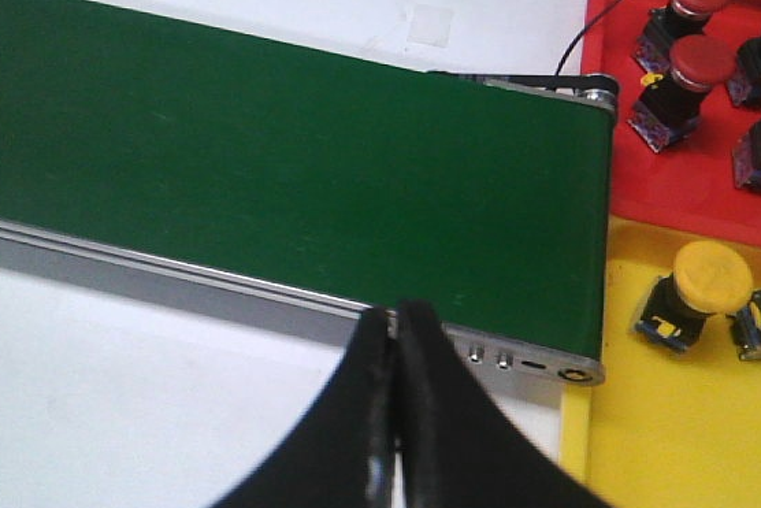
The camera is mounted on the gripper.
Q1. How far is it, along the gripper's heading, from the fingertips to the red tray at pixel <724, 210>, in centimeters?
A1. ~30.4 cm

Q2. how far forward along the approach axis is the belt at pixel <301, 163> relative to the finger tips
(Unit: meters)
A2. ~0.241 m

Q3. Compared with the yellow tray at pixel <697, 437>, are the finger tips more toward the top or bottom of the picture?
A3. top

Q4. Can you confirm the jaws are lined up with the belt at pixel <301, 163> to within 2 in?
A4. no

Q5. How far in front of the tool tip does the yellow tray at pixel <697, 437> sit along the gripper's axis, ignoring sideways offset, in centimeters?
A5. ~19.3 cm

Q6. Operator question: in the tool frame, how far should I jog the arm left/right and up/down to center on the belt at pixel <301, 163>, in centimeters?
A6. 5.3 cm left, 5.1 cm down

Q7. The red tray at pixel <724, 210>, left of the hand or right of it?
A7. right

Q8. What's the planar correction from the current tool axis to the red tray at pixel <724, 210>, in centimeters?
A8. 20.9 cm right, 10.5 cm down

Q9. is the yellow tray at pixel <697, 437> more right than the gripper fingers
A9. yes

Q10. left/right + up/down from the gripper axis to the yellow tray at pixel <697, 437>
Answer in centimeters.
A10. 15.8 cm right, 18.7 cm down

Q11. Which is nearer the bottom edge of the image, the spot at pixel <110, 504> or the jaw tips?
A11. the spot at pixel <110, 504>

